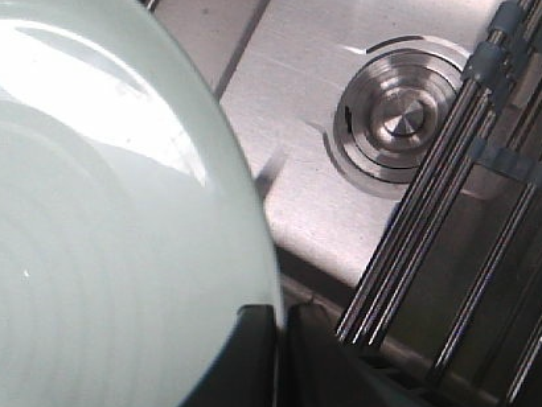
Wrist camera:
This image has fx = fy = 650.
depth from camera for the spot at pixel (428, 179)
I need it in inches.
13.2 inches.
Which is nearer to the camera, would you say: the spot at pixel (447, 27) or the spot at pixel (144, 324)?
The spot at pixel (144, 324).
Please report the distance between the lens and the spot at pixel (291, 276). I need it in inches.
20.7 inches.
Find the distance between the spot at pixel (286, 316) and the camera. I need it in inches.
4.4 inches.
I want the depth gap: how far behind the spot at pixel (222, 305) is the spot at pixel (349, 99) in inches?
15.6 inches.
What's the distance between the spot at pixel (291, 276) and the spot at pixel (222, 305) in inches?
15.4 inches.
